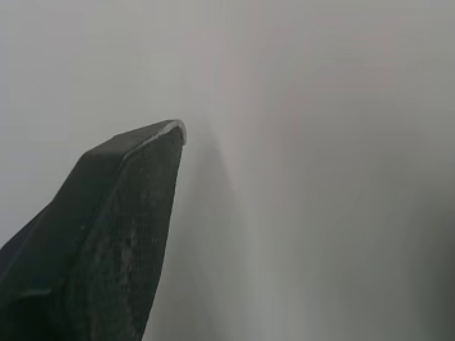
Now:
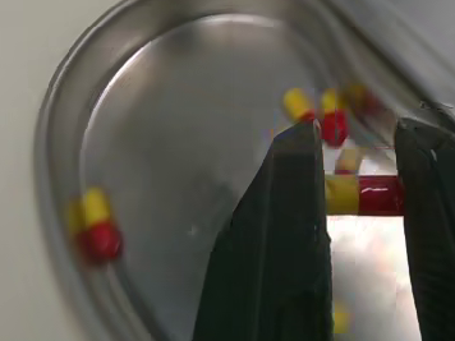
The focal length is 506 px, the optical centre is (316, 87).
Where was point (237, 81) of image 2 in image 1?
out of view
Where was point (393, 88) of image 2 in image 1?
out of view
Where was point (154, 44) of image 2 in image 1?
out of view
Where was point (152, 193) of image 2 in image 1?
out of view
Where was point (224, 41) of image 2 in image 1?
out of view
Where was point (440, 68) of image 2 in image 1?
out of view
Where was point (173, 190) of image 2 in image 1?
out of view
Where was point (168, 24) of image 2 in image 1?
out of view
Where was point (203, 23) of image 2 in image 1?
out of view
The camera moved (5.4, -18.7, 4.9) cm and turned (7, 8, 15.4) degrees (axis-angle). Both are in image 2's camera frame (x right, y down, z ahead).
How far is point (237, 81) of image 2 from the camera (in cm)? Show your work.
Same point in image 1: out of view, so can't triangulate
Depth by eye ≈ 19.1 cm
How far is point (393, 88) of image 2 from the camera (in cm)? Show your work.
Same point in image 1: out of view, so can't triangulate
Depth by eye ≈ 17.0 cm
